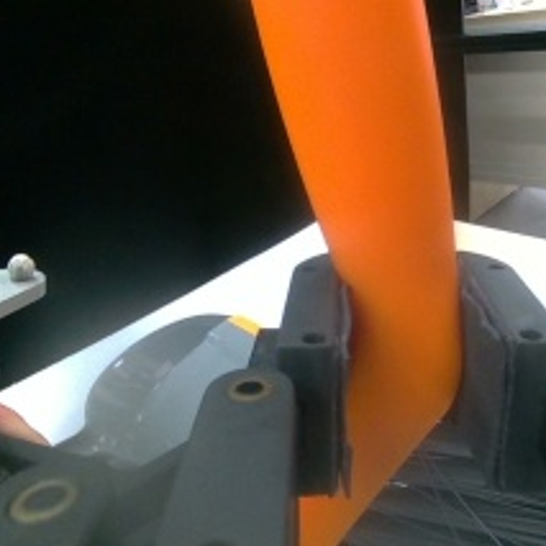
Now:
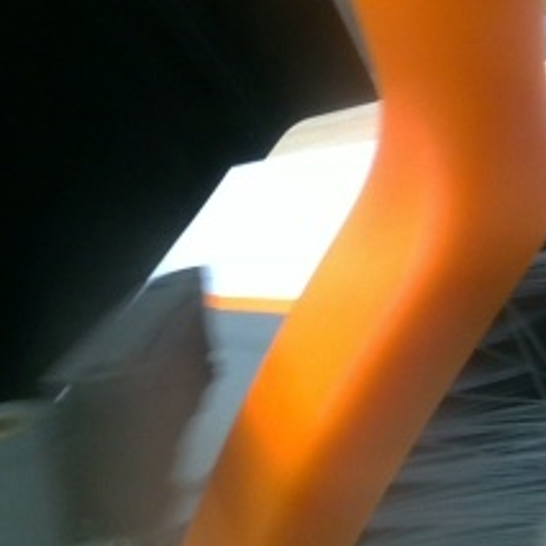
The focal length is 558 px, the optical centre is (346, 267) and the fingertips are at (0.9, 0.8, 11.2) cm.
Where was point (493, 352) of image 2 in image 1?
[421, 491]
